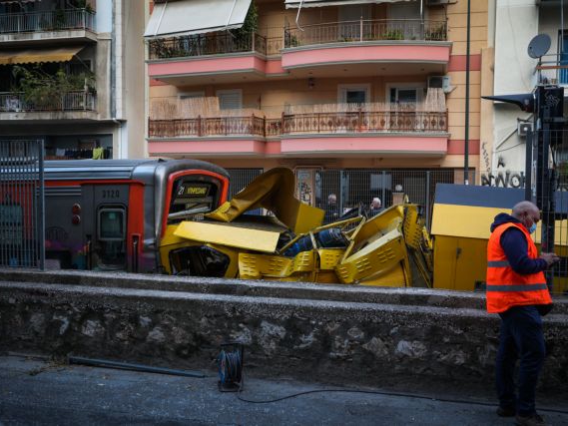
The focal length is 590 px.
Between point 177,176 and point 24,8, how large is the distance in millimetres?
21113

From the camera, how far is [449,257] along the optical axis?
21.1 feet

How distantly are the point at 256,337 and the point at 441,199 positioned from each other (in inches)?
116

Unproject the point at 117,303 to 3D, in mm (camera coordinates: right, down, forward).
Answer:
(-1558, 849, 5531)

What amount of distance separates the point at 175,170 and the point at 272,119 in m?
15.0

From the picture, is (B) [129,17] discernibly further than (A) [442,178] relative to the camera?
Yes

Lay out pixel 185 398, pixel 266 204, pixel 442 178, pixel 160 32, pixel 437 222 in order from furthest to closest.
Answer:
pixel 160 32, pixel 442 178, pixel 266 204, pixel 437 222, pixel 185 398

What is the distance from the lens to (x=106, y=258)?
814 cm

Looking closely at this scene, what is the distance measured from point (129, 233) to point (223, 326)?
10.5 feet

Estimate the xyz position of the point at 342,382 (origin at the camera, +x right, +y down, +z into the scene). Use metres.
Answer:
(0.50, 1.45, 5.01)

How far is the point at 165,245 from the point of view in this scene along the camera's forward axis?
7.70 m

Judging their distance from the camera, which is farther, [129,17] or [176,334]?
[129,17]

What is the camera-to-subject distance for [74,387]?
5.05 m

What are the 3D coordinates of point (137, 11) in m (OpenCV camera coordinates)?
(-6.33, -8.71, 25.53)

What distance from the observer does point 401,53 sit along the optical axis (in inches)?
789

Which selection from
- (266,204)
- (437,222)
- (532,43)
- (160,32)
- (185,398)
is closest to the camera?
(185,398)

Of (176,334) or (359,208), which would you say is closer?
(176,334)

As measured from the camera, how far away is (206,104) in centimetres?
2255

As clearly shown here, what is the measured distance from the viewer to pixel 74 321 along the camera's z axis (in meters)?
5.68

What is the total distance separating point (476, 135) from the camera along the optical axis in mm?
20517

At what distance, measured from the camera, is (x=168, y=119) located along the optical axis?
2307cm

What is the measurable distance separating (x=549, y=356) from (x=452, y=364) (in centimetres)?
74

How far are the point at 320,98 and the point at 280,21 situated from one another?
3.48m
